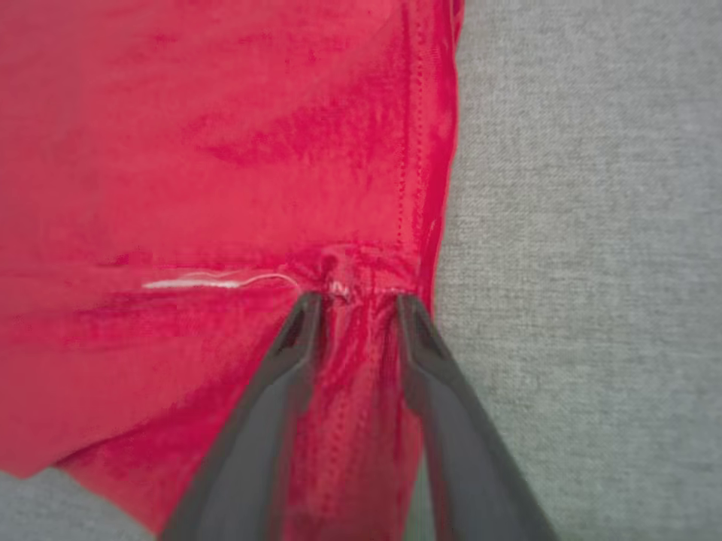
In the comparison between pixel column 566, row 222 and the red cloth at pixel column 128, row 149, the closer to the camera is pixel column 566, row 222.
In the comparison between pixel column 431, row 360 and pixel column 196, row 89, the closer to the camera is pixel column 431, row 360.
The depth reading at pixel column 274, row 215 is 4.3 inches.
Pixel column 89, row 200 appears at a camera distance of 4.7 inches.
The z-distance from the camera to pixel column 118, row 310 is 4.3 inches.
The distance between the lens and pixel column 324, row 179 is 4.3 inches.
